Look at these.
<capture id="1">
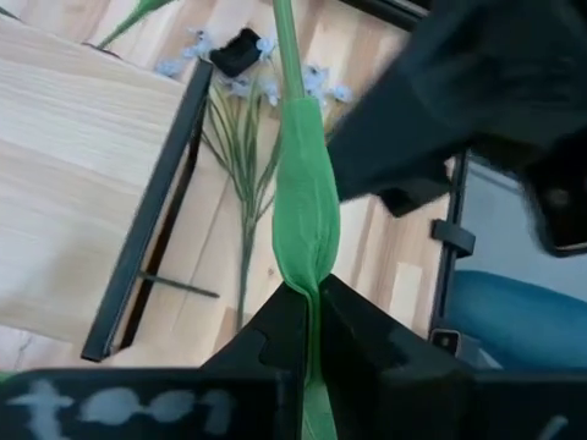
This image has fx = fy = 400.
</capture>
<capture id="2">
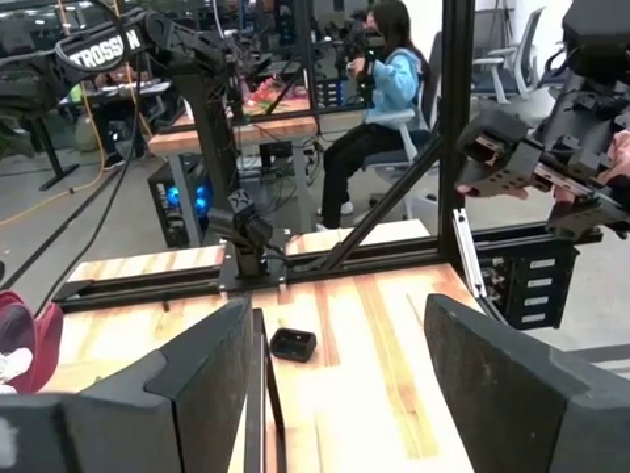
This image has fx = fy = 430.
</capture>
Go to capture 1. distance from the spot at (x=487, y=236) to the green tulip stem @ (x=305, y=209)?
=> About 165.7 centimetres.
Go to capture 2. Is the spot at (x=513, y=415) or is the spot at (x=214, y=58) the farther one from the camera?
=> The spot at (x=214, y=58), it's more distant.
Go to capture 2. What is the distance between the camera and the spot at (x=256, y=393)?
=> Approximately 32.8 centimetres.
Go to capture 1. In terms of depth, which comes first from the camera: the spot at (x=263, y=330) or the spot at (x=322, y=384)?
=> It's the spot at (x=263, y=330).
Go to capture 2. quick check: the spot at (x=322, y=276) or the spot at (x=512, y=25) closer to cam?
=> The spot at (x=322, y=276) is in front.
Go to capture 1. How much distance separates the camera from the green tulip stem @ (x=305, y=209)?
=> Depth: 9.6 centimetres.
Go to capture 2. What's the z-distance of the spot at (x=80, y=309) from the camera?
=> 77.1 centimetres from the camera.
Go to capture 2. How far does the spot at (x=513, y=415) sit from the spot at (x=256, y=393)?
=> Around 28.4 centimetres.
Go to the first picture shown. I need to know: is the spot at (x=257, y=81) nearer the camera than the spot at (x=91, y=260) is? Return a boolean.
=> False
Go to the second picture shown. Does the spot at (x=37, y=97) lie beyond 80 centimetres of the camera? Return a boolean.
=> False
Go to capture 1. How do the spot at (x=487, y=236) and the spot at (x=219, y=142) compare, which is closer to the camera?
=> The spot at (x=219, y=142), I think.
